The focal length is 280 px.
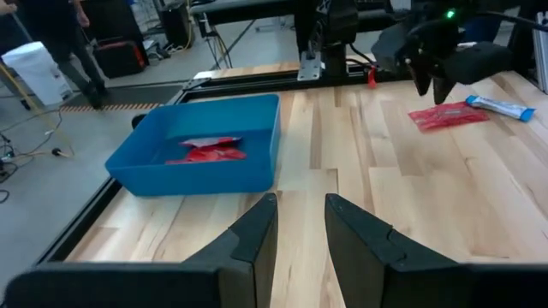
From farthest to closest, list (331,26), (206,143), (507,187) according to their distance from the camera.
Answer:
(331,26) → (206,143) → (507,187)

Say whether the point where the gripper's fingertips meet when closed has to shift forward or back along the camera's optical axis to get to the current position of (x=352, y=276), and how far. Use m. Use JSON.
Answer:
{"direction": "back", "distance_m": 0.032}

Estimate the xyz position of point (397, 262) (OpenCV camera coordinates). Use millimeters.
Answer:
(26, 22, 58)

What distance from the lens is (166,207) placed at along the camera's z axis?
1.352ft

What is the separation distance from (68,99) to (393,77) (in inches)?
156.59

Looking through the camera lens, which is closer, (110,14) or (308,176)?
(308,176)

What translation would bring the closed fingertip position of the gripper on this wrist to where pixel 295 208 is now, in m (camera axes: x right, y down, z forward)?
(0.016, 0.050, 0.263)

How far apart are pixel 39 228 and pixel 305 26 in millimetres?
1961

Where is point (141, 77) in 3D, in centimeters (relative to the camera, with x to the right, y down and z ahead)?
(-174.0, -102.5, 356.3)

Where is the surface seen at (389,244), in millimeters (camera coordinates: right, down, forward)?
(27, 21, 66)

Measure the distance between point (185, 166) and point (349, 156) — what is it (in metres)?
0.247

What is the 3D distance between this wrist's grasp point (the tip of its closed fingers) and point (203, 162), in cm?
28.5

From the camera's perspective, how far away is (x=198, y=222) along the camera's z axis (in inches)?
15.00

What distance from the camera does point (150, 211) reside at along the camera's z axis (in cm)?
41.1

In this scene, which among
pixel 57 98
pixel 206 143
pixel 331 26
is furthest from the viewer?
pixel 57 98

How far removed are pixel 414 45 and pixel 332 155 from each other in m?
0.189

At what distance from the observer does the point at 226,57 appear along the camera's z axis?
3.854ft

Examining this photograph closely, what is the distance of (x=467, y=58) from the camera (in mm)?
318

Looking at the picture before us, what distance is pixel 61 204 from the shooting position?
6.015ft

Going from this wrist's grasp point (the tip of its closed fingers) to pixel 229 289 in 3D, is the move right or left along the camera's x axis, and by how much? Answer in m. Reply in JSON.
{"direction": "left", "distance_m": 0.017}

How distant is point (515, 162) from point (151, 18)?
17.151ft

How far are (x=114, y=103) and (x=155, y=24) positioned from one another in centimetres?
210.6

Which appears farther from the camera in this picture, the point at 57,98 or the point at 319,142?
the point at 57,98

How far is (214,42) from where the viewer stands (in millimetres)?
1131

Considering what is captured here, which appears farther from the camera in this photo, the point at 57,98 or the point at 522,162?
the point at 57,98

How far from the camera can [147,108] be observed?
2782mm

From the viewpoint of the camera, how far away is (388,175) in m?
0.390
